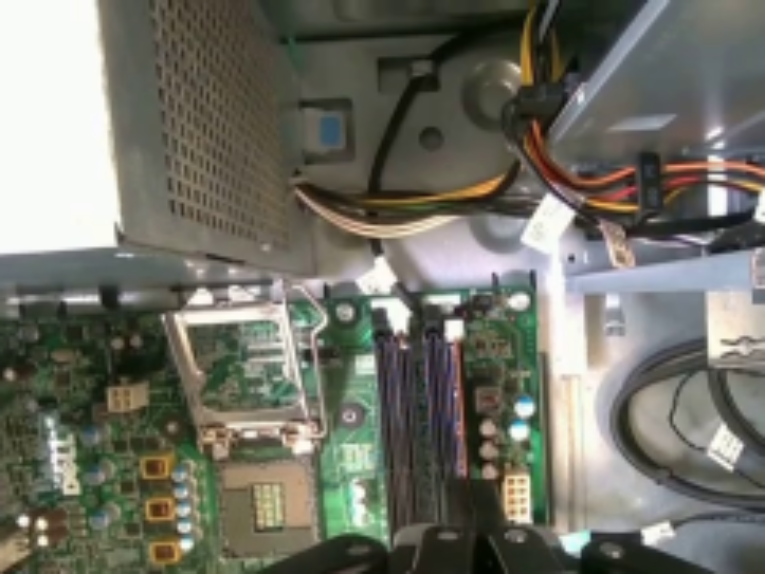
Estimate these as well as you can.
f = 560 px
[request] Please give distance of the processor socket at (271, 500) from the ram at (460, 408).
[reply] 95 mm
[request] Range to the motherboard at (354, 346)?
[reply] 230 mm
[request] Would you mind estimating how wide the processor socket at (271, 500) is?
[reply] 39 mm
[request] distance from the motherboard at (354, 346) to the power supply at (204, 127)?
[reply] 118 mm
